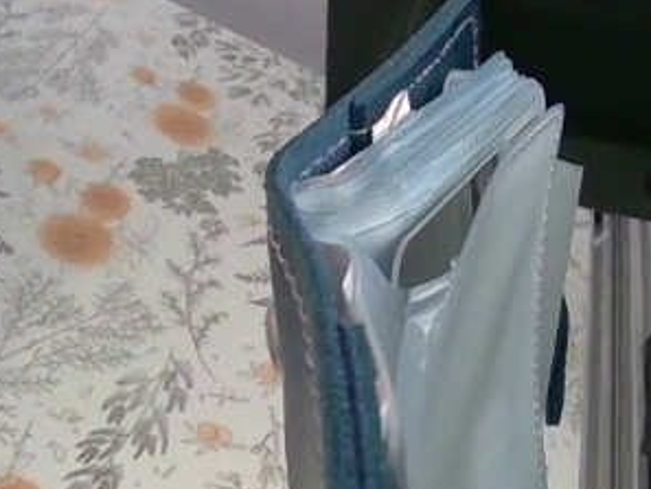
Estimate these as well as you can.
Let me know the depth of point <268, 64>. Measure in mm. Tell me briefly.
Somewhere near 746 mm.
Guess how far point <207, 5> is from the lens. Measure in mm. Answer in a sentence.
The depth is 833 mm.
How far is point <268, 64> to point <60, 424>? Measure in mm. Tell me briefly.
Close to 390 mm.
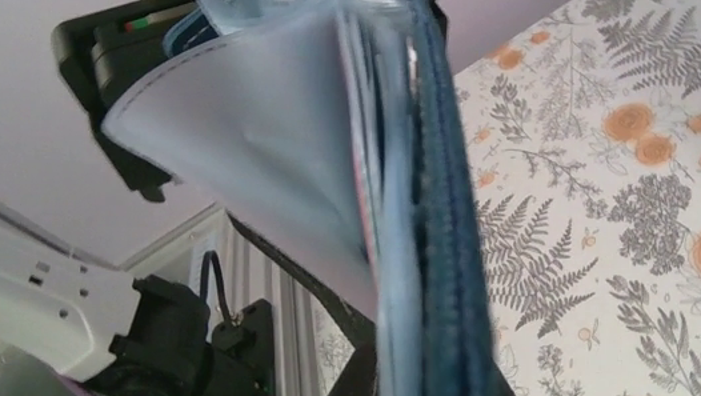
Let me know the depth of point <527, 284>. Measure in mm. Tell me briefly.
Somewhere near 422 mm.
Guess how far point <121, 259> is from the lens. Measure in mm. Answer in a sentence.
The depth is 813 mm.
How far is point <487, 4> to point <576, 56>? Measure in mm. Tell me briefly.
Close to 142 mm.
